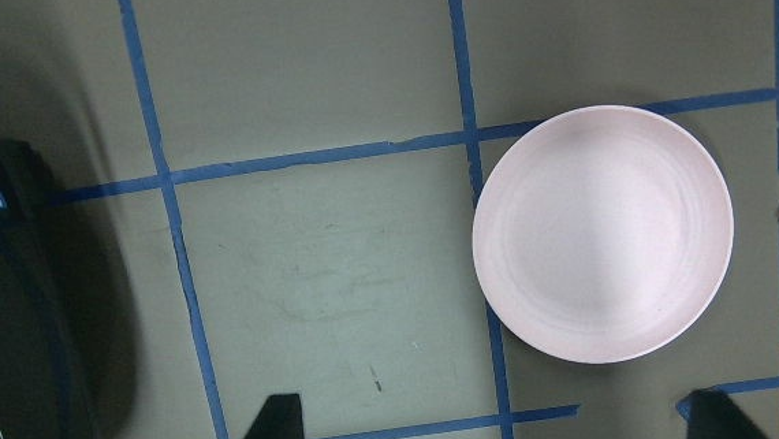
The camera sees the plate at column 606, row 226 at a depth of 19.9 inches.
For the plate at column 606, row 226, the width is 7.7 inches.
